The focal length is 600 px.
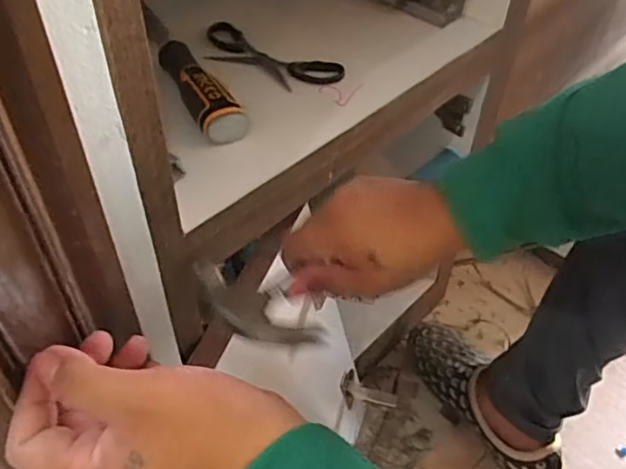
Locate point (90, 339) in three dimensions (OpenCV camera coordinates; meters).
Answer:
(-0.117, 0.056, 0.321)

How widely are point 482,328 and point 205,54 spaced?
630 millimetres

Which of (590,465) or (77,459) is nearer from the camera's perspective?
(77,459)

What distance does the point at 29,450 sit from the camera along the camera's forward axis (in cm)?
27.5

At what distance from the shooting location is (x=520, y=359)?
0.743 metres

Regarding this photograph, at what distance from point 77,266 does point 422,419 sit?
0.677 m

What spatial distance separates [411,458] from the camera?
2.703ft

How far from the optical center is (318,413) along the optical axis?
785mm

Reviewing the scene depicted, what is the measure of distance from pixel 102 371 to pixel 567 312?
58.4 cm

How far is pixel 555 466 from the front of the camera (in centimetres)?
73.5

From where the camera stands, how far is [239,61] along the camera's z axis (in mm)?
577

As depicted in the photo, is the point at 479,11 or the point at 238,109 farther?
the point at 479,11

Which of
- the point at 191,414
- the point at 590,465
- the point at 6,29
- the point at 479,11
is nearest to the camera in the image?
the point at 6,29

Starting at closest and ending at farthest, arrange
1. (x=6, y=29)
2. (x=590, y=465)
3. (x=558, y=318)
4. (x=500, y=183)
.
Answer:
1. (x=6, y=29)
2. (x=500, y=183)
3. (x=558, y=318)
4. (x=590, y=465)

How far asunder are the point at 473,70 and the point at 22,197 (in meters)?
0.495

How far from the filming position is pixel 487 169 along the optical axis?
403mm

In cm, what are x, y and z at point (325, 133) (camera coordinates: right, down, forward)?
(1.1, -8.7, 51.7)

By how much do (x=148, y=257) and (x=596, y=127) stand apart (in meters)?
0.293

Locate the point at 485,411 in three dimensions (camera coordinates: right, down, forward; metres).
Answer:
(0.218, 0.224, 0.761)

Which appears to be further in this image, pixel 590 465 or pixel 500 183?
pixel 590 465

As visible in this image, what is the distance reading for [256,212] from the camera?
46.6 cm

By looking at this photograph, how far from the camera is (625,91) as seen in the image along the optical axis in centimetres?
37.0

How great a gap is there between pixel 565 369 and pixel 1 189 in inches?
26.11
